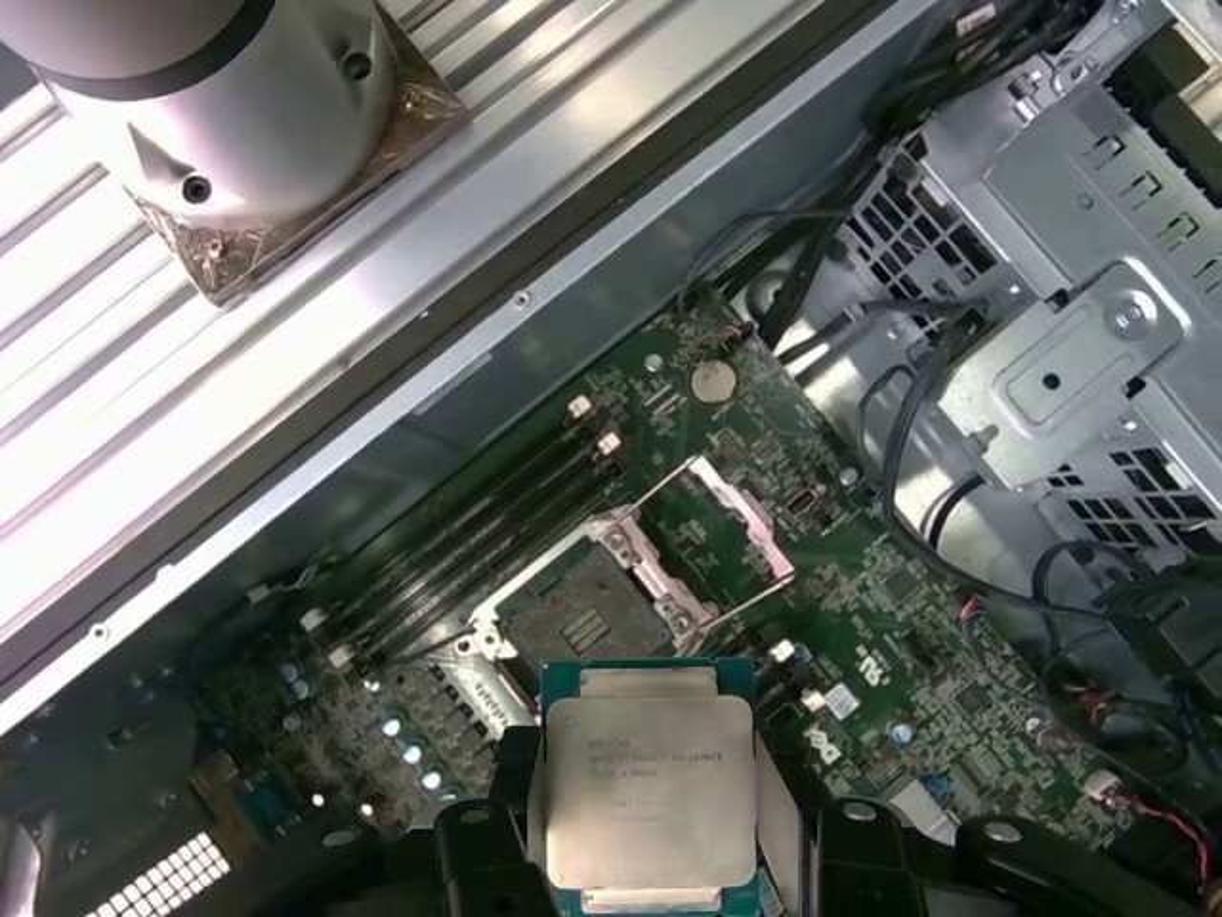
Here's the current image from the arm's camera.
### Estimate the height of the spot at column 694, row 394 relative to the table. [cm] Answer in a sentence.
Measured up from the table, the spot at column 694, row 394 is at 1.9 cm.

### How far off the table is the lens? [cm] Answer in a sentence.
The camera is 35.4 cm above the table.

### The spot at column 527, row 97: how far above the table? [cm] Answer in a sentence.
Relative to the table, the height of the spot at column 527, row 97 is 0.0 cm.

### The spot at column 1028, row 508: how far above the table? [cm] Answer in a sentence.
Measured up from the table, the spot at column 1028, row 508 is at 0.0 cm.

